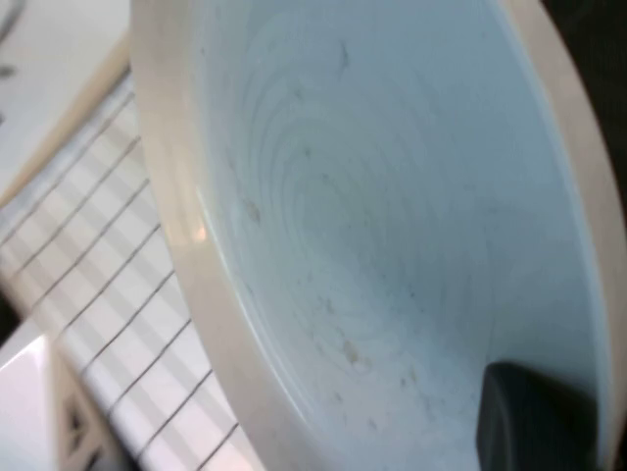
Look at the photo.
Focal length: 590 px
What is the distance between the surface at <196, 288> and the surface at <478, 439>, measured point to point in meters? 0.164 m
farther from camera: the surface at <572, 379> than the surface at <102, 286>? no
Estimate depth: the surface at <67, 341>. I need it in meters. 0.573 m
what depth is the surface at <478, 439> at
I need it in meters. 0.116 m
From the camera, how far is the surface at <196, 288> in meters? 0.258 m
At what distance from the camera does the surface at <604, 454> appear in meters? 0.098 m
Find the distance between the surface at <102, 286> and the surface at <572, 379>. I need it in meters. 0.533 m
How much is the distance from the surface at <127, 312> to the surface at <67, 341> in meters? 0.073 m
